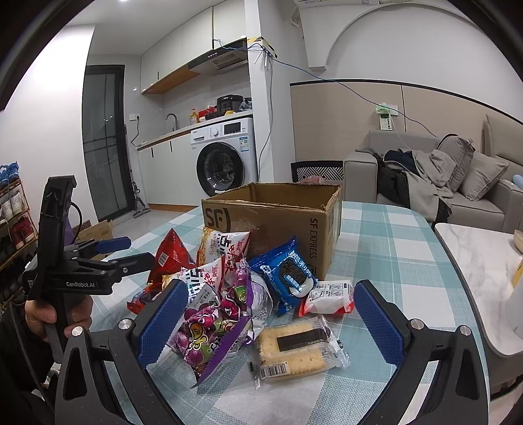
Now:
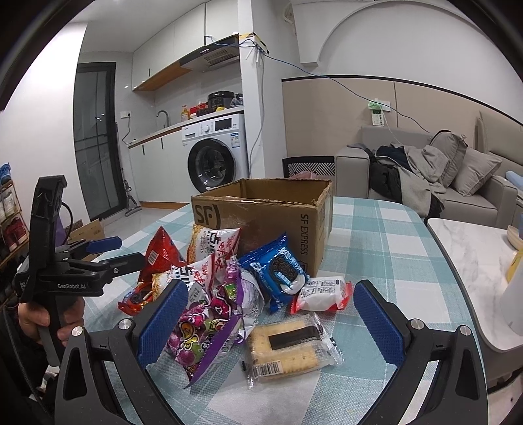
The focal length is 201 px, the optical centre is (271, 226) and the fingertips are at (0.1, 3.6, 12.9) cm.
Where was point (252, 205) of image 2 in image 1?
[262, 209]
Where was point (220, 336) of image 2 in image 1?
[229, 337]
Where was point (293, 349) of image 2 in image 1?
[301, 351]
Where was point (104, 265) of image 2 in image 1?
[113, 264]
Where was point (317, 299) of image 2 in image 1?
[325, 302]
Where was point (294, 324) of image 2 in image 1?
[301, 326]
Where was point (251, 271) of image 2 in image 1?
[261, 274]
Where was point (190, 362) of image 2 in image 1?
[198, 362]
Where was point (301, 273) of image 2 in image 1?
[309, 276]
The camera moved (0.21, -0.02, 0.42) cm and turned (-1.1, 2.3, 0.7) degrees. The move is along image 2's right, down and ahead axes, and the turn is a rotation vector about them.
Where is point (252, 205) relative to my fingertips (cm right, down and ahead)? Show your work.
In image 1: (262, 209)
Lens distortion: small
Corrected for the turn = (262, 209) rotated by (1.1, -2.3, -0.7) degrees = (254, 205)
Parallax in x = 254 - 252 = 2 px, too small to triangulate
Depth by eye: about 24.7 cm
Right of the camera = (x - centre x) * depth / focal length = (252 - 271) * 24.7 / 201 = -2.3 cm
Down from the camera = (y - centre y) * depth / focal length = (205 - 226) * 24.7 / 201 = -2.6 cm
Offset = (right, down, depth) - fingertips = (-2.3, -2.6, 24.7) - (0.1, 3.6, 12.9) = (-2.4, -6.2, 11.8) cm
Is that point where the fingertips would close? no
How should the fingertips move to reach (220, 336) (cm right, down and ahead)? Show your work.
In image 1: (229, 337)
Lens distortion: too large to triangulate
Depth by eye: about 13.3 cm
Right of the camera: about -3.9 cm
Down from the camera: about 8.4 cm
Offset = (right, down, depth) - fingertips = (-3.9, 8.4, 13.3) - (0.1, 3.6, 12.9) = (-4.0, 4.8, 0.4) cm
Is that point where the fingertips would close? no
